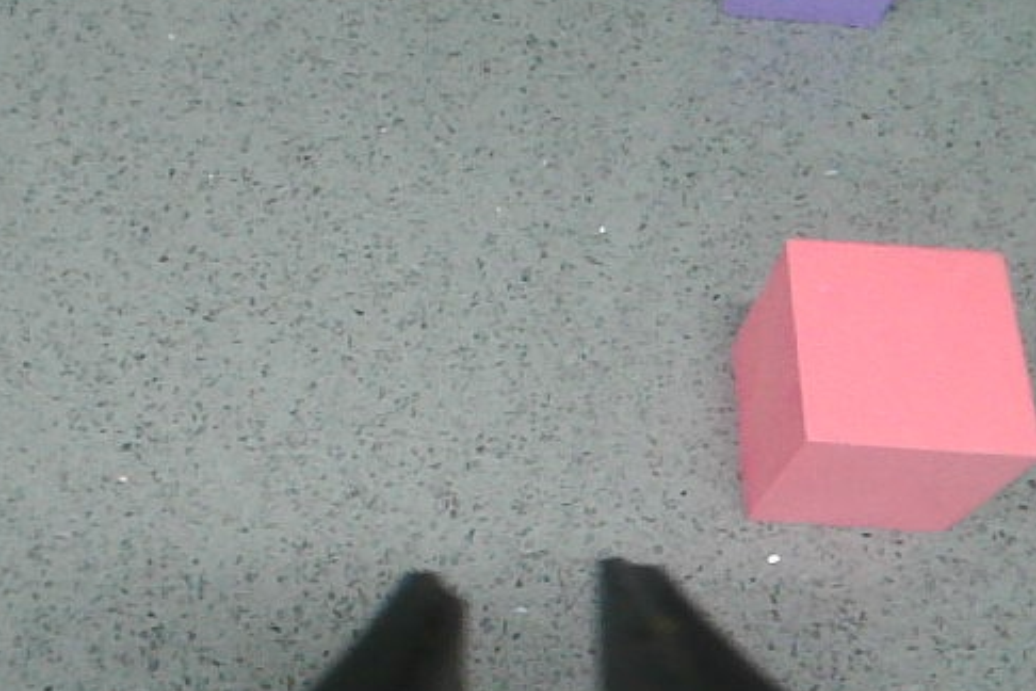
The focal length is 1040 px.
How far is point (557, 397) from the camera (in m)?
0.321
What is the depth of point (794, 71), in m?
0.387
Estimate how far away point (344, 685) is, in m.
0.092
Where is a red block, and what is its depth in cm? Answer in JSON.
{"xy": [889, 414], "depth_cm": 25.9}
